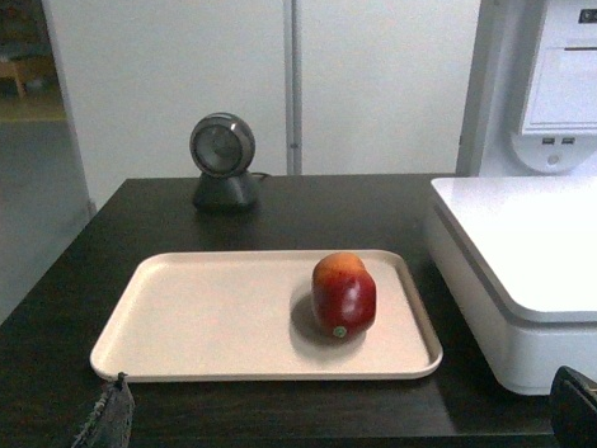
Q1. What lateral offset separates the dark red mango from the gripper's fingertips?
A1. 0.037 m right

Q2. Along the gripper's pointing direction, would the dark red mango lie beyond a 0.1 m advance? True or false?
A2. true

